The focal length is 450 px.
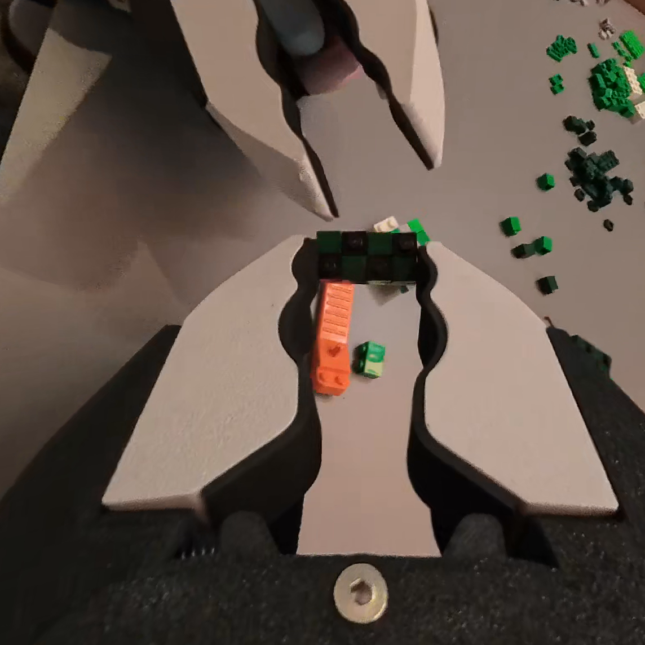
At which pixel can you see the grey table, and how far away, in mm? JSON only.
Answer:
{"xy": [59, 265], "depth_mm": 188}

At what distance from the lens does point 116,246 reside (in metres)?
0.197

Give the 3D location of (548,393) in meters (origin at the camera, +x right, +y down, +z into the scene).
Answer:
(0.040, 0.012, 0.076)

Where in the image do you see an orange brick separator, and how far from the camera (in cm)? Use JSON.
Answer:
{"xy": [334, 341], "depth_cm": 21.8}

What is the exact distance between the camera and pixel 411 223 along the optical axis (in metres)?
0.244

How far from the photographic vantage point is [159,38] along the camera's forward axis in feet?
0.497

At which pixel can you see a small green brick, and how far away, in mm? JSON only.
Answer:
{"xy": [369, 359], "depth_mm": 221}

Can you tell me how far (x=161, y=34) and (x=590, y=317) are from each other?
0.310 meters

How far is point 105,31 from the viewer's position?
0.219m

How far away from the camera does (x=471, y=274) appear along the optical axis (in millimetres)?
106

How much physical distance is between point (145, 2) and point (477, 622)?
19.2 cm

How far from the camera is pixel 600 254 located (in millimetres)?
336

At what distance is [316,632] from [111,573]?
1.05 inches

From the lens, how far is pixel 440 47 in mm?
318

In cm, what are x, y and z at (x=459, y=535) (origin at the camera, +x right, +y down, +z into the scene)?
(1.8, 2.7, 6.0)

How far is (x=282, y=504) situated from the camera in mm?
79
